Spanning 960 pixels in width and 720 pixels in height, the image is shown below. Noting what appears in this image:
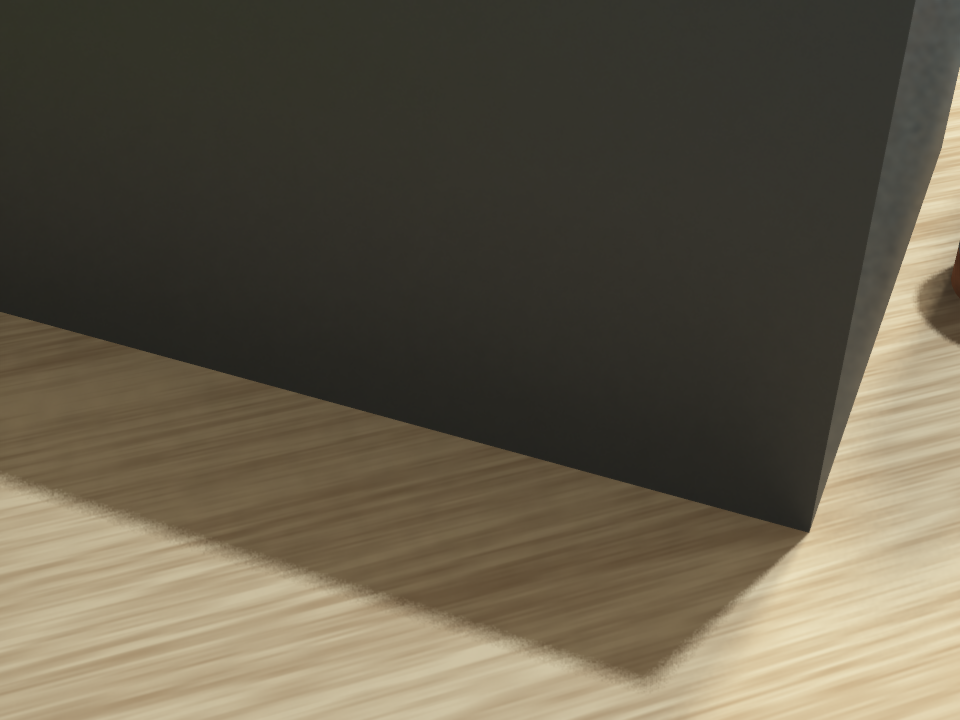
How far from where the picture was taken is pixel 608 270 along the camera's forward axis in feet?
1.369

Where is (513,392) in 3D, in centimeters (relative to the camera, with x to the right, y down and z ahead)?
(1.1, 1.1, 45.6)

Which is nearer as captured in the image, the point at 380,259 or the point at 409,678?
the point at 409,678

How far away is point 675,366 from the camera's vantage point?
1.397ft

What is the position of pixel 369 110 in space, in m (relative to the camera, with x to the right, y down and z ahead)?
(-0.033, -0.075, 0.421)

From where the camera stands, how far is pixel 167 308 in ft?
1.635

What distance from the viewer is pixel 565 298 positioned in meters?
0.429

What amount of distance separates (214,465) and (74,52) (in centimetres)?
14.1

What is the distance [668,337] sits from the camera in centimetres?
42.1

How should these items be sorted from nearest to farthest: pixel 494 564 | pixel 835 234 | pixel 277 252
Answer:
pixel 835 234
pixel 494 564
pixel 277 252

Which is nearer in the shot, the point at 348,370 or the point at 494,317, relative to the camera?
the point at 494,317

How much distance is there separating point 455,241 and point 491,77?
5.7 cm

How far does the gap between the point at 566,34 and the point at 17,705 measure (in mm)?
233

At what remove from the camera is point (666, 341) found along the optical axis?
16.63 inches

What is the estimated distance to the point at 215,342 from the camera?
0.498m

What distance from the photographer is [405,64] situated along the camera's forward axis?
40.8 centimetres

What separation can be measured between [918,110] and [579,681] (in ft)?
0.692

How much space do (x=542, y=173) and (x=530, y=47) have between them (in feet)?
0.124

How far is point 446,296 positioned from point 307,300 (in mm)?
53

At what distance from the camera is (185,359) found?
508mm

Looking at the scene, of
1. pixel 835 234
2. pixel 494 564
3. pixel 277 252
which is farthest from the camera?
pixel 277 252

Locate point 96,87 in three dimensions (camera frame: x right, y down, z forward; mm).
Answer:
(-125, -89, 458)
